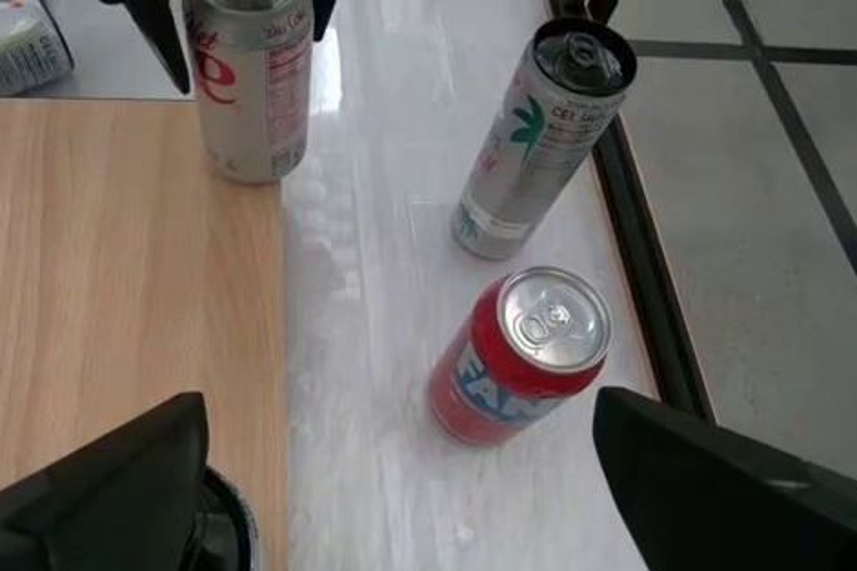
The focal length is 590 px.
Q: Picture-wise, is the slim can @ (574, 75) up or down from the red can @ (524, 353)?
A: Up.
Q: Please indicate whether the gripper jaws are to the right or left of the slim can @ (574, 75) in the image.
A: Left.
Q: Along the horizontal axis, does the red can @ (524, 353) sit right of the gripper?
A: Yes.
